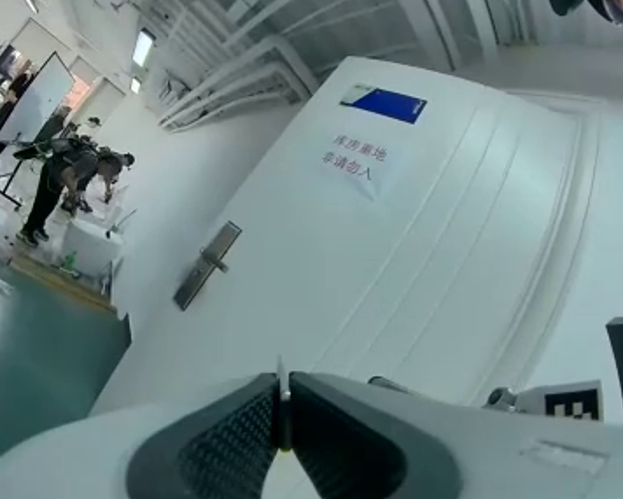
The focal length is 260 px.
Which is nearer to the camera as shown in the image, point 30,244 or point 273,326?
point 273,326

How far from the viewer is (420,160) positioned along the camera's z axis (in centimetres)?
73.8

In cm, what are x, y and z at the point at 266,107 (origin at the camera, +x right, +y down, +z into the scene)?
(-36.1, -123.3, 210.3)

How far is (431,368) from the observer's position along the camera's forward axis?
55.9 centimetres

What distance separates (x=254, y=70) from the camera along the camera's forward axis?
1.825 metres

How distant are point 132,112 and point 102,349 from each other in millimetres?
4597

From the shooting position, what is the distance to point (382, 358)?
1.960 feet

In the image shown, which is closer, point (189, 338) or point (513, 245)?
point (513, 245)

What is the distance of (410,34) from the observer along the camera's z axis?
116.2 cm

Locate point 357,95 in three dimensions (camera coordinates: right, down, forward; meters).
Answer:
(0.180, -0.558, 0.890)

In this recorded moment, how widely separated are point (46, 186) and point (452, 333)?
326.6 cm

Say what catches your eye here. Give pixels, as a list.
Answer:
- key [280, 396]

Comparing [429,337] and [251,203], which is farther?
[251,203]

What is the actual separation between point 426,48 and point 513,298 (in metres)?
1.157

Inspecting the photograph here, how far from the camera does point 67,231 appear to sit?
2087mm

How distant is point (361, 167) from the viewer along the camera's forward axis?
31.02 inches

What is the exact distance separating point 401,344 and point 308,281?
283 millimetres

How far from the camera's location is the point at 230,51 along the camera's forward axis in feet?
5.747
